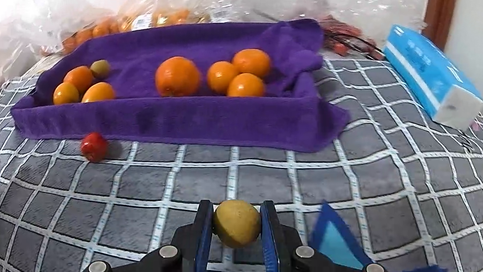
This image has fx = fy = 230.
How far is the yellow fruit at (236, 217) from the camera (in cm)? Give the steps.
True size ~ 2.4 cm
Edges: (236, 199), (236, 248)
Size in pixels = 248 - 199 = 49 px
Depth = focal length * true size / size in pixels = 230 * 2.4 / 49 = 11.3 cm
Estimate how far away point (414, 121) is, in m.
0.185
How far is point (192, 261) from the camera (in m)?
0.072
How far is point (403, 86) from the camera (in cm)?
22.5
